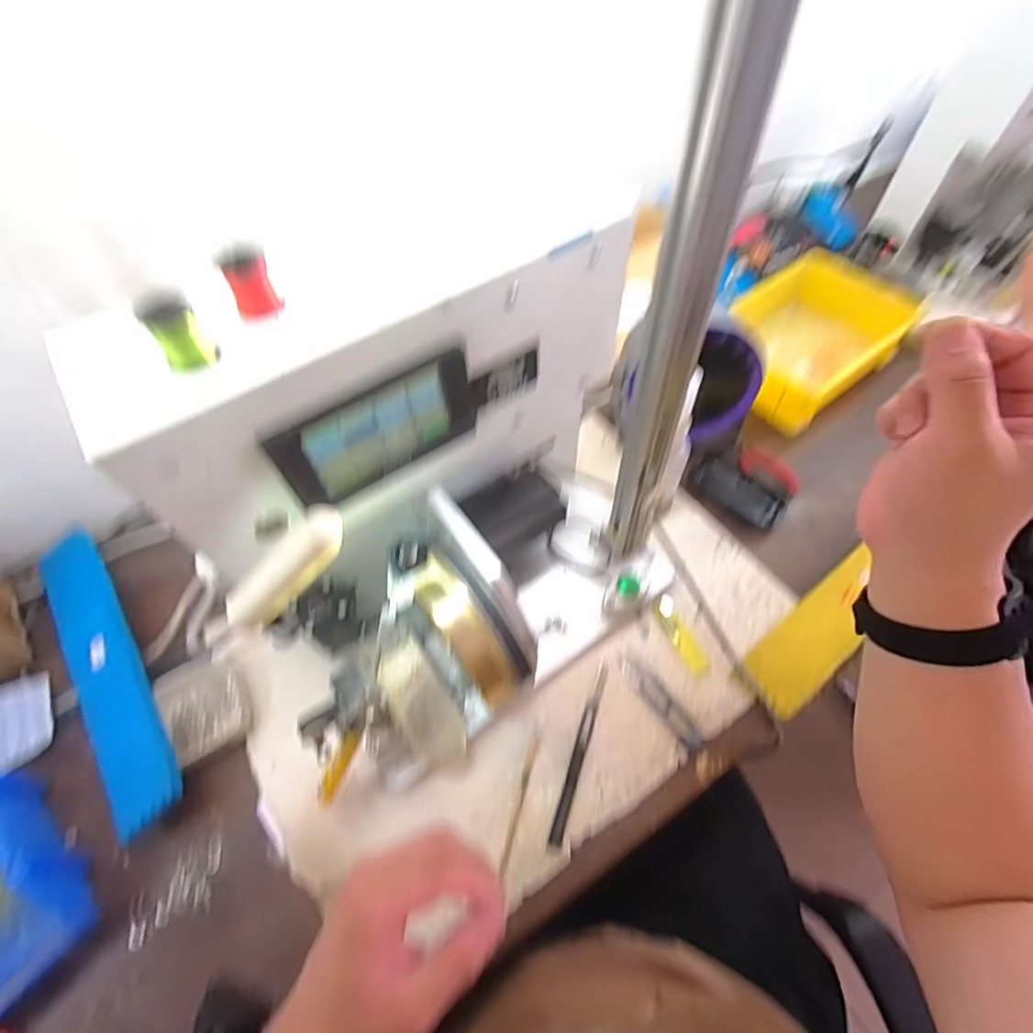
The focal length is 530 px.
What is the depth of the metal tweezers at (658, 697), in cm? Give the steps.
Opposite edges: (624, 656), (701, 748)
Real size across the view ≈ 11.6 cm
Size in pixels = sqrt((701 - 624)^2 + (748 - 656)^2) = 120 px
Depth = focal length * real size / size in pixels = 530 * 11.6 / 120 = 51.2 cm
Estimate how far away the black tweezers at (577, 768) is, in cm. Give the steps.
Opposite edges: (603, 663), (552, 851)
Real size across the view ≈ 18.0 cm
Size in pixels = sqrt((603 - 552)^2 + (851 - 663)^2) = 195 px
Depth = focal length * real size / size in pixels = 530 * 18.0 / 195 = 48.9 cm
